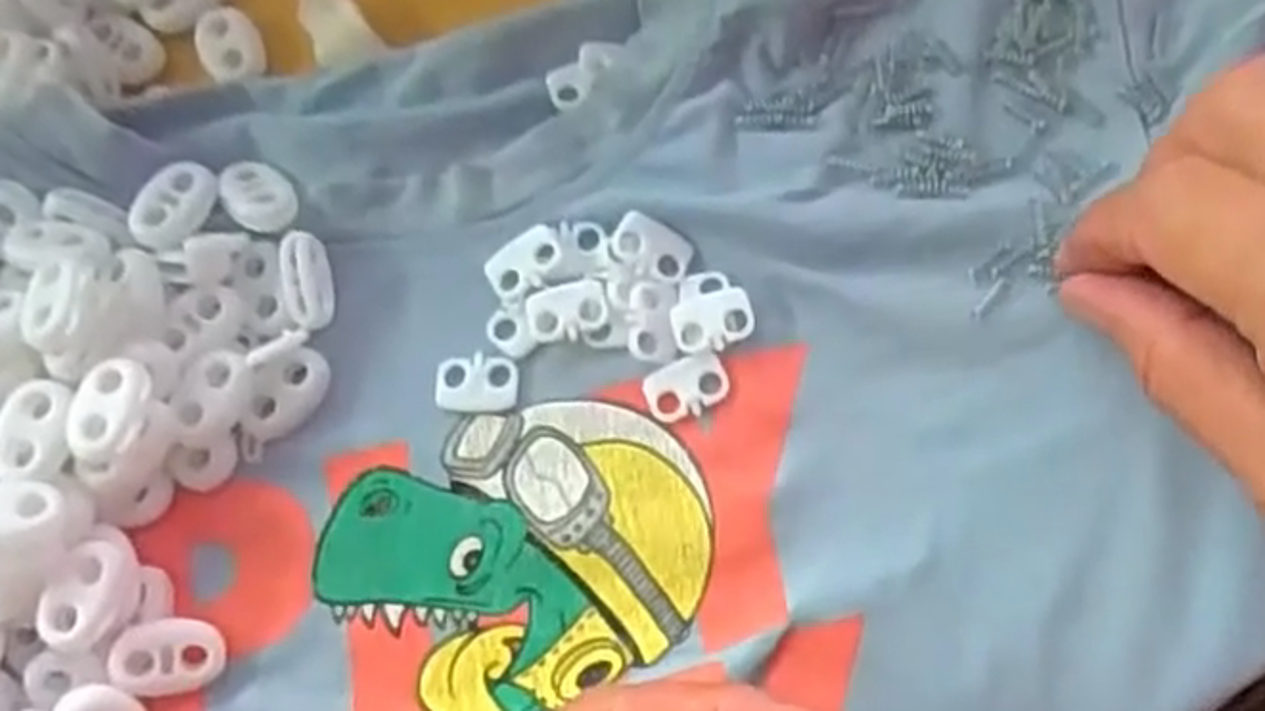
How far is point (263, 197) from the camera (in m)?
0.283
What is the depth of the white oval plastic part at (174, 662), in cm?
26.0
